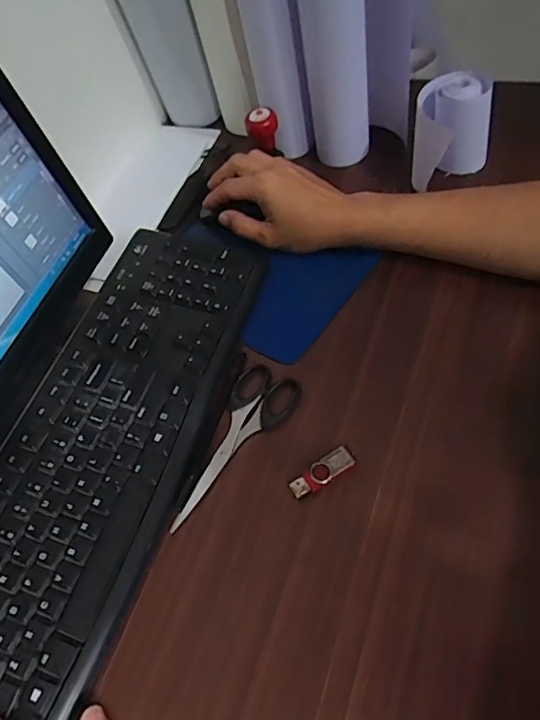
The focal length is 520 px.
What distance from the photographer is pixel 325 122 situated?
58.5cm

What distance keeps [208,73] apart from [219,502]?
505 mm

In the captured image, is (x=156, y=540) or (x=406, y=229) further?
(x=406, y=229)

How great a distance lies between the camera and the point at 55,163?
0.41 m

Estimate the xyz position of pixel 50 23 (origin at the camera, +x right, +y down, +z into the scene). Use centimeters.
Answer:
(-25.5, -39.0, 60.9)

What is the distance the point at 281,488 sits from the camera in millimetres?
404

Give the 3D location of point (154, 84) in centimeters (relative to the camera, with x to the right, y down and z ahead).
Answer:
(-14.6, -34.6, 66.0)

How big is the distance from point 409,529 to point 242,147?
45.4 centimetres

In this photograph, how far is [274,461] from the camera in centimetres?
41.8

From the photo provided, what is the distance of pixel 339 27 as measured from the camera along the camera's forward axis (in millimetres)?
476

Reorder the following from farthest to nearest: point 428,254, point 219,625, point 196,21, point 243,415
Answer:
1. point 196,21
2. point 428,254
3. point 243,415
4. point 219,625

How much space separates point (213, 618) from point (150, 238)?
36.5 centimetres

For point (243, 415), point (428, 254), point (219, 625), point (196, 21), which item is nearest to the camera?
point (219, 625)

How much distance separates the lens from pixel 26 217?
0.40 m

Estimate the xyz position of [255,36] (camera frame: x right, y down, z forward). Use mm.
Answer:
(-15, -327, 530)

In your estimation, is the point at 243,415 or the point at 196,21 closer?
the point at 243,415

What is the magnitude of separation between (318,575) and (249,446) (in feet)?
0.37

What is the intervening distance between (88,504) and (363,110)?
0.47 m

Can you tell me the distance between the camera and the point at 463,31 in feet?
2.27

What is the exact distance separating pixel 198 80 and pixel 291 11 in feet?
0.64

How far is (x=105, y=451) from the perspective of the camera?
1.391 ft

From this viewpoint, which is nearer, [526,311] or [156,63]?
[526,311]

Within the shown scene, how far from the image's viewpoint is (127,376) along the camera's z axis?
1.498 feet
